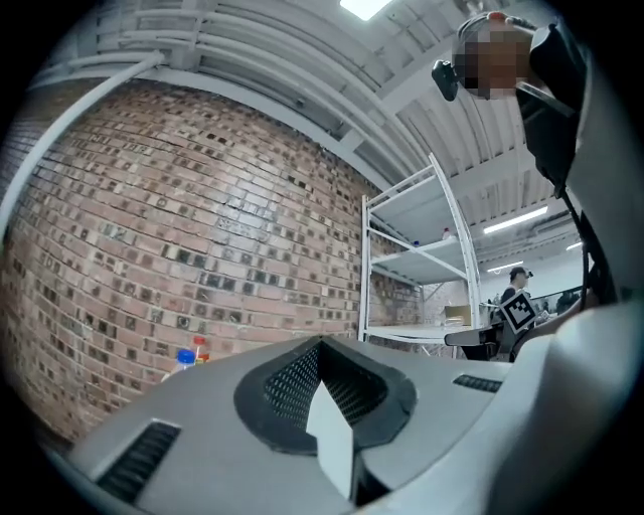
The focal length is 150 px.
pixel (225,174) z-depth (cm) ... 63
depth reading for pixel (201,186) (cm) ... 56
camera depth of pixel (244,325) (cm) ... 54
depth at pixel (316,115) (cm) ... 136
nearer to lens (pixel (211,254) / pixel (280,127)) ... pixel (211,254)
